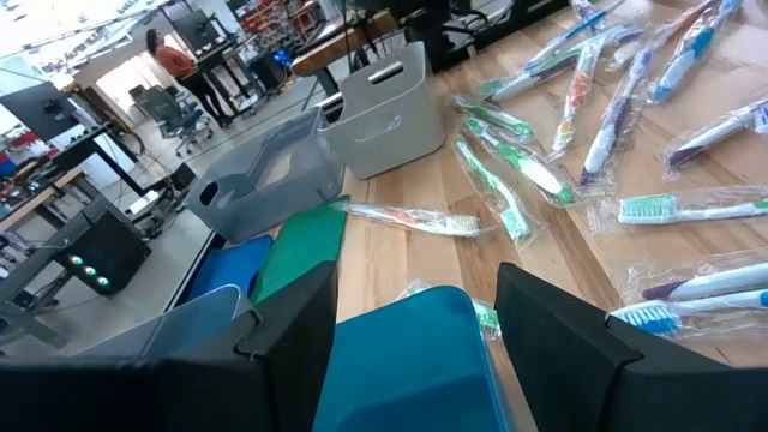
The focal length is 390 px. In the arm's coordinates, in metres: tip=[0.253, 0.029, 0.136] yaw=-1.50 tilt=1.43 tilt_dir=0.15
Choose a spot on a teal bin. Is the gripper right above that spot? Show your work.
Teal bin: pixel (412, 379)
Where the gripper would land: below the image
Error right in the image ≈ -0.055 m
Error up in the image ≈ 0.070 m
Image right, in the arm's axes = (cos(yaw), sin(yaw)) = (cos(-1.50), sin(-1.50)) = (0.071, -0.997)
Image up, in the arm's axes = (-sin(yaw), cos(yaw)) = (0.997, 0.071)
Move = error right * image right + error up * image up = -0.055 * (0.071, -0.997) + 0.070 * (0.997, 0.071) = (0.066, 0.060) m
New position = tip + move = (0.253, 0.029) + (0.066, 0.060) = (0.319, 0.089) m
Distance to move = sqrt(0.066^2 + 0.060^2) = 0.089 m
Lined up (within 0.02 m)? 0.089 >= 0.02, so no
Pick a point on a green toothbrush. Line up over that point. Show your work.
Green toothbrush: pixel (513, 217)
Where the gripper would land: below the image
Error right in the image ≈ 0.042 m
Error up in the image ≈ 0.186 m
Image right, in the arm's axes = (cos(yaw), sin(yaw)) = (cos(-1.50), sin(-1.50)) = (0.071, -0.997)
Image up, in the arm's axes = (-sin(yaw), cos(yaw)) = (0.997, 0.071)
Move = error right * image right + error up * image up = 0.042 * (0.071, -0.997) + 0.186 * (0.997, 0.071) = (0.188, -0.029) m
New position = tip + move = (0.253, 0.029) + (0.188, -0.029) = (0.441, 0.000) m
Distance to move = sqrt(0.188^2 + (-0.029)^2) = 0.190 m
Already lined up (within 0.02 m)? 0.190 >= 0.02, so no
